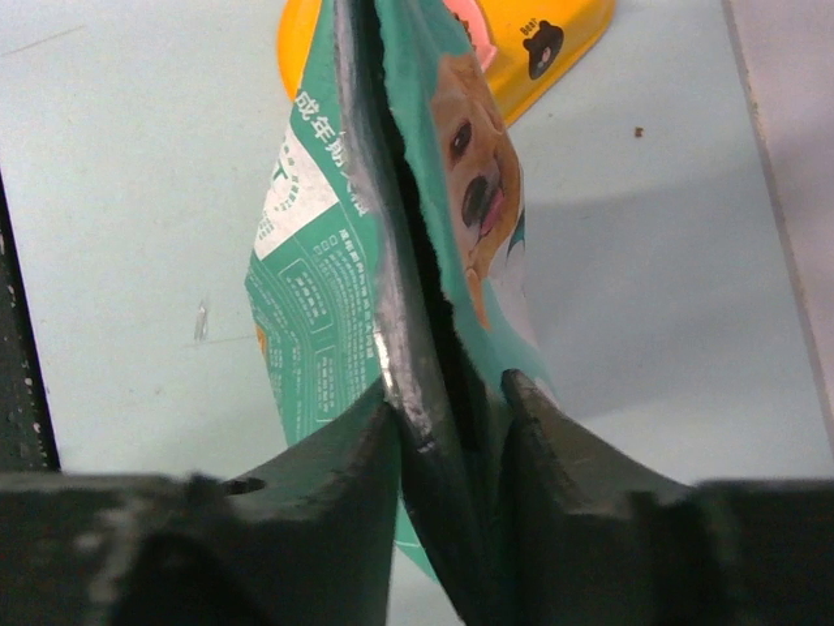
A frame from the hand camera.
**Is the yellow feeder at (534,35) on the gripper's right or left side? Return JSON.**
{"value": "right"}

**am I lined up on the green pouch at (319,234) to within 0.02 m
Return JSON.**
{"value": false}

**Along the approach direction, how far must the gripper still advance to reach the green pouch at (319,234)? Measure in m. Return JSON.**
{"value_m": 0.077}

